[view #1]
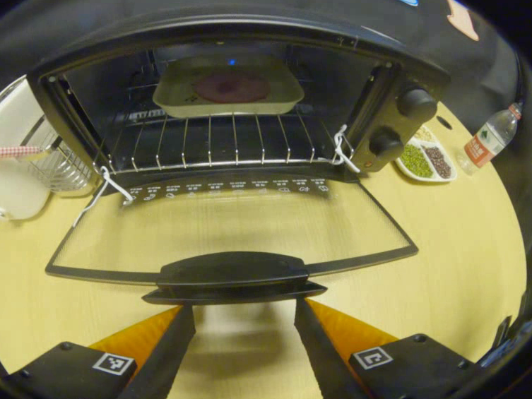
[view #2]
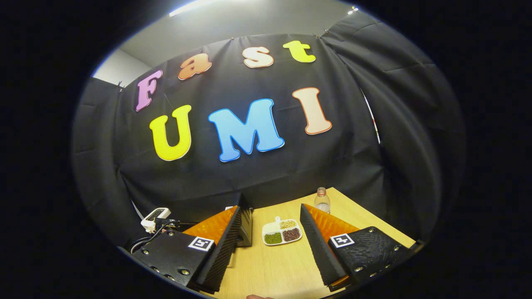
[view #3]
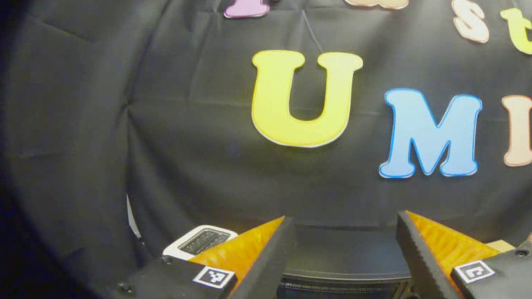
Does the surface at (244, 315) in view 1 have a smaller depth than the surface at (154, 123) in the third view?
yes
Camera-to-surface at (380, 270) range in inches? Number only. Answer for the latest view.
13.8
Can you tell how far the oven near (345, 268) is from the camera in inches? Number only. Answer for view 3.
14.9
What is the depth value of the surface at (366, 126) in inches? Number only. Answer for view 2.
27.5
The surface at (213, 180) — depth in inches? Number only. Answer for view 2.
26.7
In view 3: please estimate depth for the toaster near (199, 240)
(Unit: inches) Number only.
21.2
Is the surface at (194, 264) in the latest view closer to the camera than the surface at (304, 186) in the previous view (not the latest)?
yes
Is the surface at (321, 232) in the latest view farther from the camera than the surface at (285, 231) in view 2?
yes
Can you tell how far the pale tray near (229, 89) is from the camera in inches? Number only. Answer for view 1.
9.0
